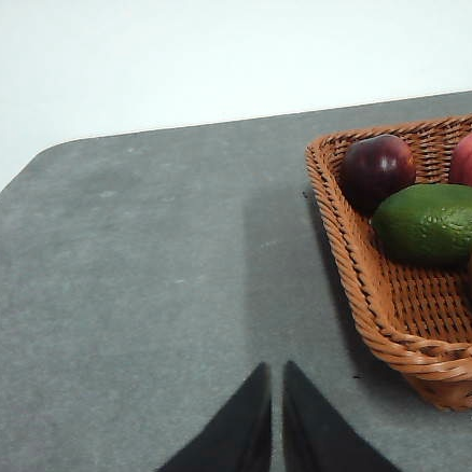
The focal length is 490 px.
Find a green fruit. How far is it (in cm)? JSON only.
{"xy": [431, 223], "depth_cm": 30.6}
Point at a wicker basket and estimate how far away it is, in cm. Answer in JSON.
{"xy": [414, 318], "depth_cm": 29.5}
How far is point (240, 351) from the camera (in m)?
0.303
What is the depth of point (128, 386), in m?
0.288
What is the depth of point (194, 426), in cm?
25.9
